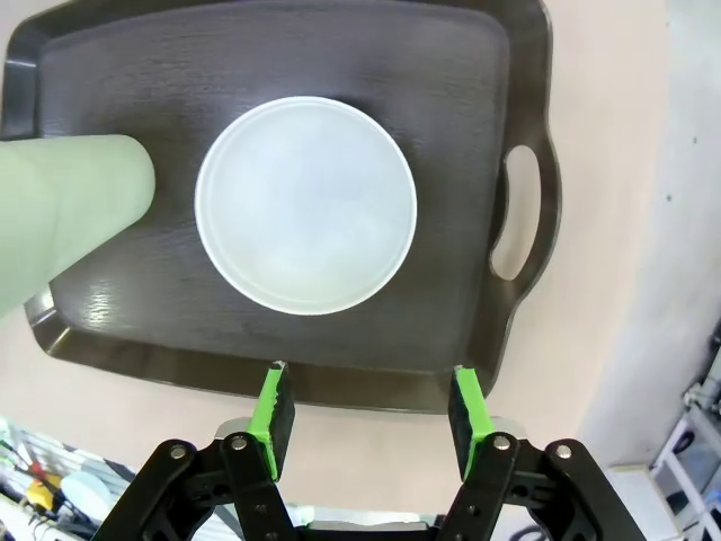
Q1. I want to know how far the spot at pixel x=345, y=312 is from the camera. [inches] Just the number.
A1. 11.1

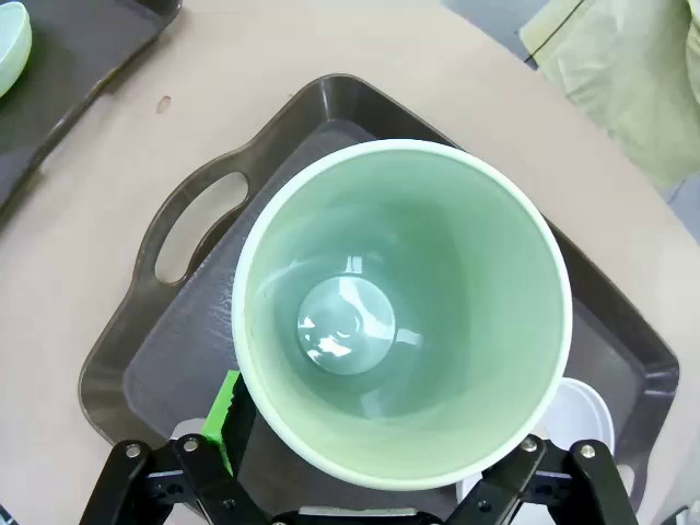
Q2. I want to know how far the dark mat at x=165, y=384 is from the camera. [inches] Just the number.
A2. 9.0

